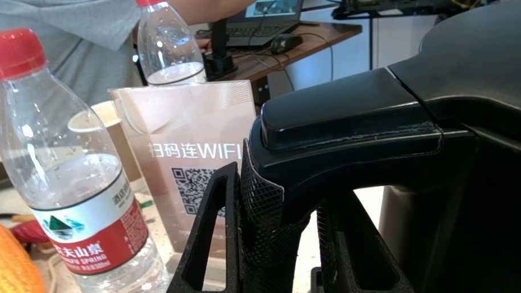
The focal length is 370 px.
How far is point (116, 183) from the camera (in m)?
0.24
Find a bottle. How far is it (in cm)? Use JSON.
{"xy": [66, 173], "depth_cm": 21.3}
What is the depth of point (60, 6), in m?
0.61
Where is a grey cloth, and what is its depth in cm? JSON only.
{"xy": [80, 19], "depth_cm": 61.2}
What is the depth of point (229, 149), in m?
0.24
